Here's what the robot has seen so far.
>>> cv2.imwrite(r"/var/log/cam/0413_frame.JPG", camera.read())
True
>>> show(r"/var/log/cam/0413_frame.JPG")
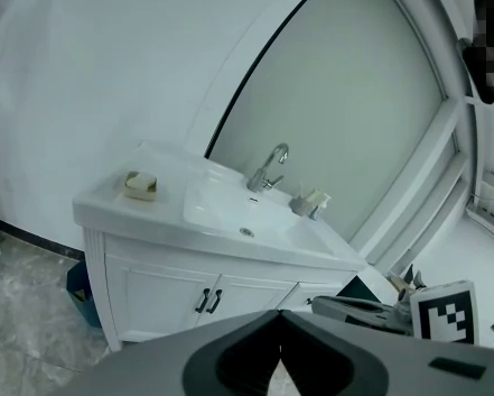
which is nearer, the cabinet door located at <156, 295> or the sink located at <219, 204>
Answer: The cabinet door
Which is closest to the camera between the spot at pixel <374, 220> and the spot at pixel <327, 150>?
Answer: The spot at pixel <327, 150>
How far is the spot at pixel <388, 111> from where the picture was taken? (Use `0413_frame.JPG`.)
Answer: Around 99.1 cm
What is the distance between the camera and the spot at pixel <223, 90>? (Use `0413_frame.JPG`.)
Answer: Around 67.3 cm
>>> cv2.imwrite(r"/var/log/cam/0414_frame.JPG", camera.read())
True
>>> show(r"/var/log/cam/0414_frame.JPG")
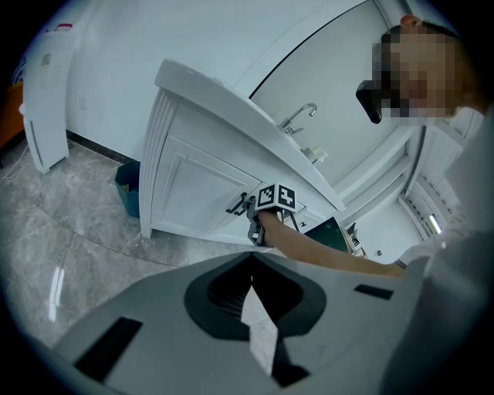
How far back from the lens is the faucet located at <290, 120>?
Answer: Around 59.8 cm
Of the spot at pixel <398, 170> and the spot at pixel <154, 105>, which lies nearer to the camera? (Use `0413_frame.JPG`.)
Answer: The spot at pixel <154, 105>
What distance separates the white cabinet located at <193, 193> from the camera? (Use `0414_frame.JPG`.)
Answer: Around 35.8 cm
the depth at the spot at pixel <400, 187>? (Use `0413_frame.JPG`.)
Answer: Around 125.9 cm
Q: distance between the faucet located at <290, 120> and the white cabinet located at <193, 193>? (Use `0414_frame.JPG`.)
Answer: Around 65.7 cm
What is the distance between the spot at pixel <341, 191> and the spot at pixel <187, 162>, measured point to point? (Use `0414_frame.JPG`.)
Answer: Around 182.7 cm
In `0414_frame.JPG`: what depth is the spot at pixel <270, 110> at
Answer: Around 70.6 cm
